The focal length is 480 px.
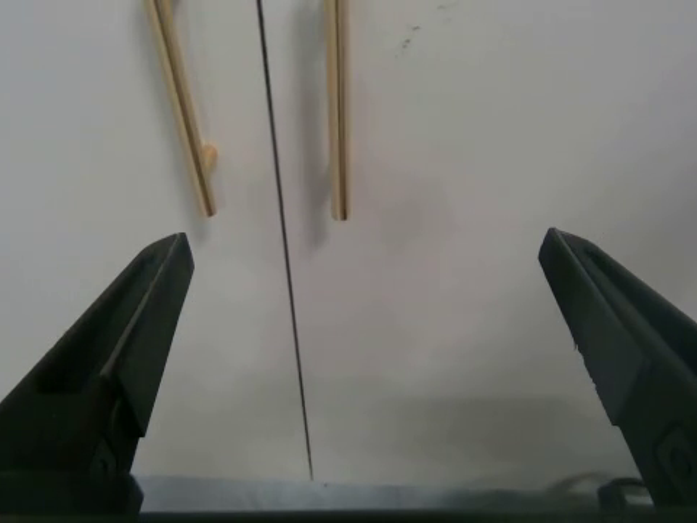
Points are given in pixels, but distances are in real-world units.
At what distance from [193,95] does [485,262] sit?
8.43 inches

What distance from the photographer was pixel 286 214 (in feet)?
0.989

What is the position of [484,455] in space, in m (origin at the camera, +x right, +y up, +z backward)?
(0.161, -0.230, -0.557)

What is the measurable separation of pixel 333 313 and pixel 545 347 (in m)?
0.184

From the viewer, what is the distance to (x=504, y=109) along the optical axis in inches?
9.88

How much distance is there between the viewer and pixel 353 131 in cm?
26.0

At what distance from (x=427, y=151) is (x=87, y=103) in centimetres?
18.7

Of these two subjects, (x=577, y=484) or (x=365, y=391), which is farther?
(x=577, y=484)

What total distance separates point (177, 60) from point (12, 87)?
0.103 m

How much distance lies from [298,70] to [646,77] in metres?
0.175

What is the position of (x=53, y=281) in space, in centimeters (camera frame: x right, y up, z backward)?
(-22.1, -1.5, -34.5)

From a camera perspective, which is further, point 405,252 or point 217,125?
point 405,252

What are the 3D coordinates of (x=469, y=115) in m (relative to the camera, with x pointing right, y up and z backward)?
(0.065, 0.078, -0.253)

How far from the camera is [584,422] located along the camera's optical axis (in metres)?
0.495

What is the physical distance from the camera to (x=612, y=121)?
255mm

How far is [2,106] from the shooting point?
0.249m

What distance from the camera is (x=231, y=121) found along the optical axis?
0.840ft

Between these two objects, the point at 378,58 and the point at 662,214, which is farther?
the point at 662,214

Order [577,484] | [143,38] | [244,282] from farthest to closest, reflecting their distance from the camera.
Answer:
[577,484] → [244,282] → [143,38]

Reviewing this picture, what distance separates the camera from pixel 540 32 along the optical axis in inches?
8.81

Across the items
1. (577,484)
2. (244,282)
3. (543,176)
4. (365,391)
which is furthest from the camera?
(577,484)

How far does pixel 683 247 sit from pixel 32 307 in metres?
0.483

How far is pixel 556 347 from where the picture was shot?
0.401 metres
